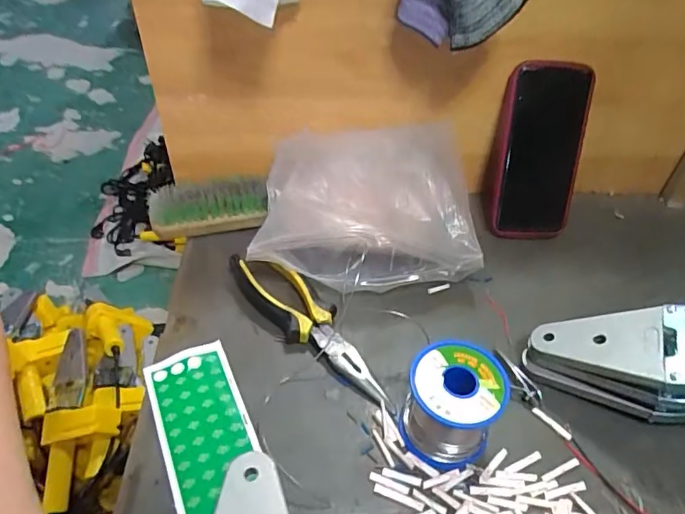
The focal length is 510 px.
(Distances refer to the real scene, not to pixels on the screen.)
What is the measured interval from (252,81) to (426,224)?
0.21 meters

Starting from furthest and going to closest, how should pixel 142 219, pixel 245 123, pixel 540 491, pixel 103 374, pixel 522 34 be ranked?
pixel 142 219
pixel 103 374
pixel 245 123
pixel 522 34
pixel 540 491

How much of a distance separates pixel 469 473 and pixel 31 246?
166.2 centimetres

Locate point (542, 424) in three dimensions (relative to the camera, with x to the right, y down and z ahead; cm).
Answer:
(15.2, 12.8, 37.8)

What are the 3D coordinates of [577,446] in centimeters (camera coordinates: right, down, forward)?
(17.4, 14.1, 36.6)

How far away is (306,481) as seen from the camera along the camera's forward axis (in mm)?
344

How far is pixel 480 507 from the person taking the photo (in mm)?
332

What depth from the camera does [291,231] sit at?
439mm

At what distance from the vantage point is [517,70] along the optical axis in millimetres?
482

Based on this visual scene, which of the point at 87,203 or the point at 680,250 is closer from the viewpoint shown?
the point at 680,250

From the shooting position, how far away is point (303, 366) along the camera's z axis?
1.345 ft

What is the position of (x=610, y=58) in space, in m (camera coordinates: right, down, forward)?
(0.265, -0.195, 0.498)

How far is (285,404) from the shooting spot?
0.39 meters

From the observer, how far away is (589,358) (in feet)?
1.21

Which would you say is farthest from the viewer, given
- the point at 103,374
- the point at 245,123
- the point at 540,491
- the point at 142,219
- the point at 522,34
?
the point at 142,219

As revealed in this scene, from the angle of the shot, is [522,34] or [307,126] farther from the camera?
[307,126]

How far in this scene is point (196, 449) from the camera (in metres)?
0.36

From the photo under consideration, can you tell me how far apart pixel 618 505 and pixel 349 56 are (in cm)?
41.7

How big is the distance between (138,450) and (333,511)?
14.0 centimetres

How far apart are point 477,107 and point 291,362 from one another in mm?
312

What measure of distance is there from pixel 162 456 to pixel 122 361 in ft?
2.08

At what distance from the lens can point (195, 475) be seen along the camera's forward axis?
0.35 meters
